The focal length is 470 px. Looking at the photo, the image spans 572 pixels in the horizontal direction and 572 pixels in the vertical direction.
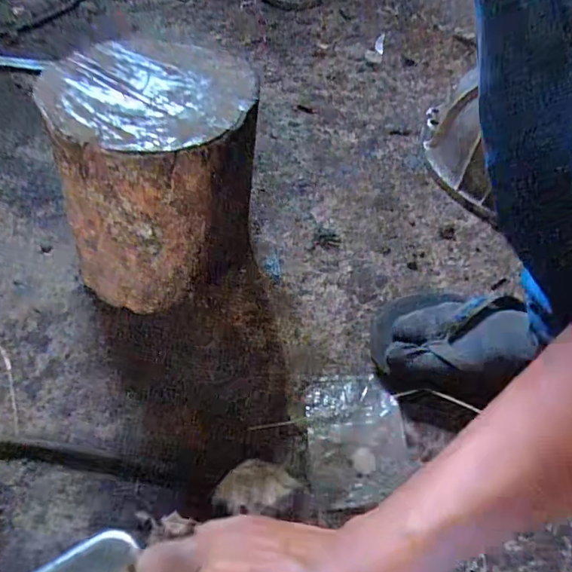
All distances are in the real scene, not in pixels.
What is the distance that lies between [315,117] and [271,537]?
2.016 ft

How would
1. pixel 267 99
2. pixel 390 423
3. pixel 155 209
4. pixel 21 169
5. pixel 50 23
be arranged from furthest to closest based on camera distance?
1. pixel 50 23
2. pixel 267 99
3. pixel 21 169
4. pixel 390 423
5. pixel 155 209

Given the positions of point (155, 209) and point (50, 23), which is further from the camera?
point (50, 23)

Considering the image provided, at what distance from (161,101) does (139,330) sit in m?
0.227

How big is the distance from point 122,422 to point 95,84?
301mm

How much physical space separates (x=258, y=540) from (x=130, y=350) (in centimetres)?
26.2

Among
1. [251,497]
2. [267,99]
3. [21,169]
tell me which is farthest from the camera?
[267,99]

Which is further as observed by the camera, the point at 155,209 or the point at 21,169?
the point at 21,169

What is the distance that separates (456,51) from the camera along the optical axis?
881 mm

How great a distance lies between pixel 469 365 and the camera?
43.3 cm

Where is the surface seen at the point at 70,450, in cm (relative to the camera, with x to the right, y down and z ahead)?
(-18.9, 14.3, 41.4)

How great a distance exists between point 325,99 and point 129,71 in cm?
40.5

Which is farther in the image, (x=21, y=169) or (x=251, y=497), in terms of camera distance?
(x=21, y=169)

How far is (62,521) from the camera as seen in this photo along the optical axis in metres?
0.381

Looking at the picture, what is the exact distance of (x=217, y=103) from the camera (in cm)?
40.5

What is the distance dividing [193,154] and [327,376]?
24.7cm

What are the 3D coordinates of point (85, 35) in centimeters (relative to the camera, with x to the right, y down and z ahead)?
(-37.4, -46.7, 86.6)

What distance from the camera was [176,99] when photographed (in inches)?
15.90

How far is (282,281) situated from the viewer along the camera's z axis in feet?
1.758

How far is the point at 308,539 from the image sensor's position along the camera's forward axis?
273 mm

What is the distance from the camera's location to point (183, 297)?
1.602ft

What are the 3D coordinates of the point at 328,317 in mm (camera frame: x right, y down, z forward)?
(47, 34, 514)

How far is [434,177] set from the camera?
65.7 centimetres
